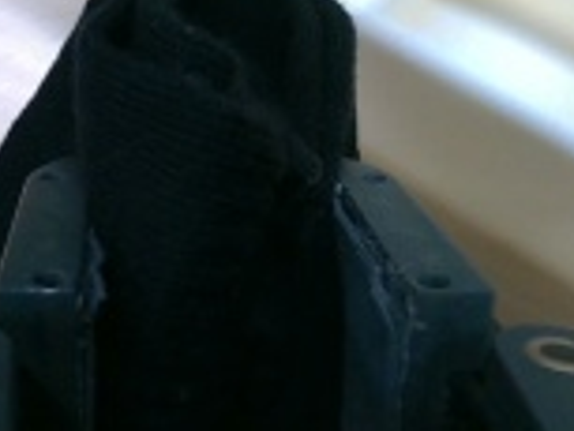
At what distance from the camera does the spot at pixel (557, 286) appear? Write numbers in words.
Twenty-two centimetres.
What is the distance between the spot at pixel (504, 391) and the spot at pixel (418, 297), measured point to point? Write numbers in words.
One centimetre.
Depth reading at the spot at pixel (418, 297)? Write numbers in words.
Eight centimetres.
